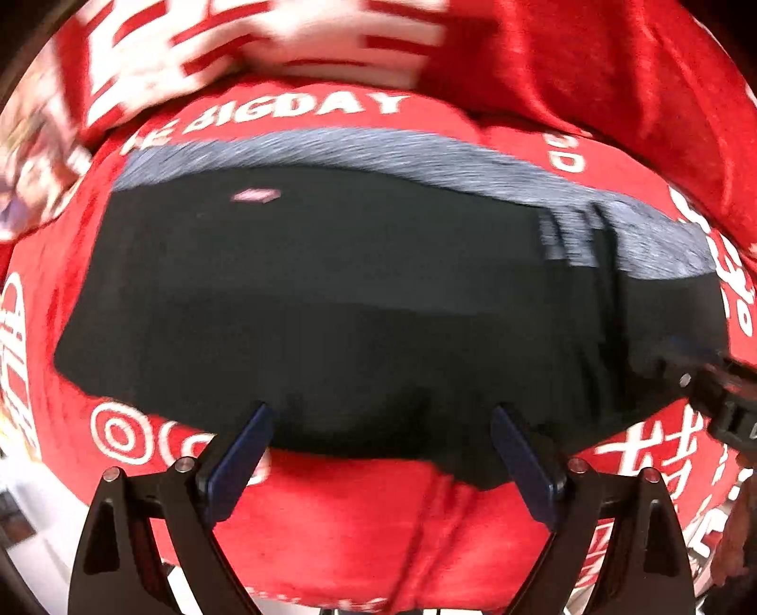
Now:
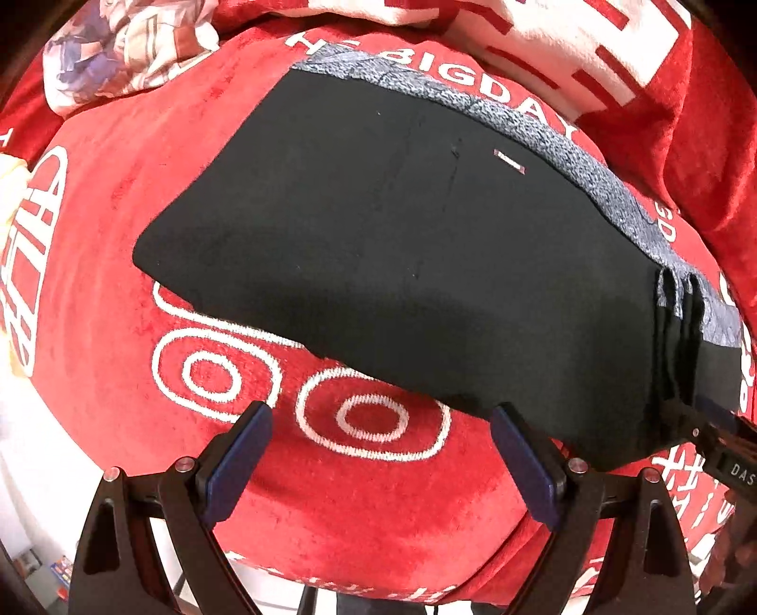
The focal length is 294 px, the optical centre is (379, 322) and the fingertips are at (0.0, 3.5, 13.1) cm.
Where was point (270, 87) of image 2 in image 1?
[103, 213]
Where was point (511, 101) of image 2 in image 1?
[315, 107]
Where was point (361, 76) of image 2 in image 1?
[143, 179]
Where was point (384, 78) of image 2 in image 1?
[157, 173]
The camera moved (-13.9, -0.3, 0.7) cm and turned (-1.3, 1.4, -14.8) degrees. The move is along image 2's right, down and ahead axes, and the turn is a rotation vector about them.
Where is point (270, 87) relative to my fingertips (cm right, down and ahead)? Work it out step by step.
Match in image 1: (103, 213)
Lens distortion: too large to triangulate
Estimated depth ≈ 13.8 cm
Right of the camera ≈ -7.2 cm
Down from the camera ≈ -15.6 cm
From the fingertips = (right, down, depth) - fingertips = (-7.2, -15.6, 13.8) - (0.0, 3.5, 13.1) = (-7.2, -19.1, 0.7) cm
Is that point where the fingertips would close? no
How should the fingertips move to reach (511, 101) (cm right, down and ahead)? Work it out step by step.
Match in image 1: (315, 107)
Lens distortion: too large to triangulate
Estimated depth ≈ 17.0 cm
Right of the camera ≈ 10.7 cm
Down from the camera ≈ -17.9 cm
From the fingertips = (right, down, depth) - fingertips = (10.7, -17.9, 17.0) - (0.0, 3.5, 13.1) = (10.7, -21.4, 3.9) cm
Is that point where the fingertips would close? no
